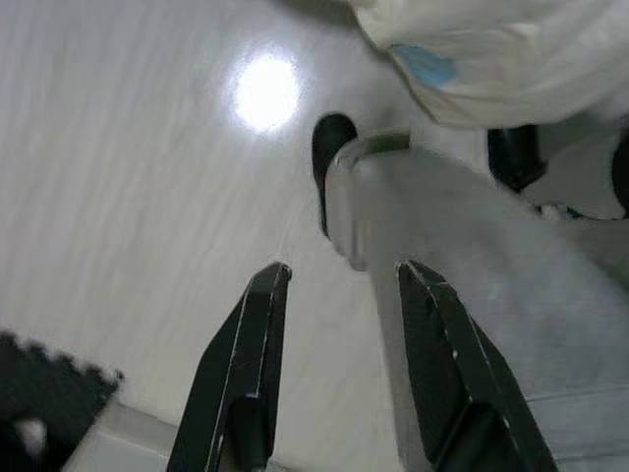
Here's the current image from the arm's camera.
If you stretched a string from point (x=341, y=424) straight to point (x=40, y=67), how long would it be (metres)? 0.732 m
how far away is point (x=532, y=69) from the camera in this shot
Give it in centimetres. 30.4 cm
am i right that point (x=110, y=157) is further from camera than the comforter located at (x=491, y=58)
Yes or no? yes
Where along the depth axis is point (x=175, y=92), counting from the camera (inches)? 21.9 in
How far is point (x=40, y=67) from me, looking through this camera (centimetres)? 53.9 cm
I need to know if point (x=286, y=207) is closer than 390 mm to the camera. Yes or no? no
